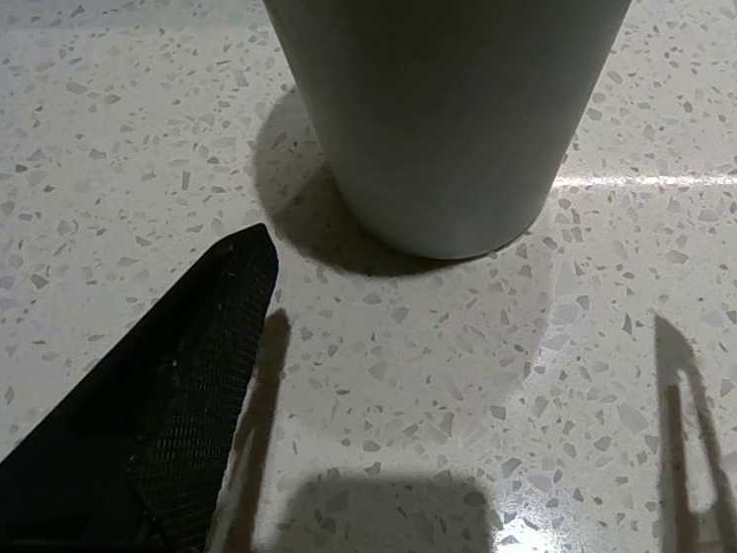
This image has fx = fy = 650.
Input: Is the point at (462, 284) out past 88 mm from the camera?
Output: Yes.
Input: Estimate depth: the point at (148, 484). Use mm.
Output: I'd say 85 mm.
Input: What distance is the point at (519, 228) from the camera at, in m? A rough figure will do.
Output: Depth: 0.17 m.
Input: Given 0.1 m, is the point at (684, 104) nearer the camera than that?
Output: No.
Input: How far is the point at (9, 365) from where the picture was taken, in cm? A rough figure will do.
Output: Maybe 17 cm.
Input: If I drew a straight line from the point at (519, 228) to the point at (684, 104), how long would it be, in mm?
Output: Somewhere around 74 mm.
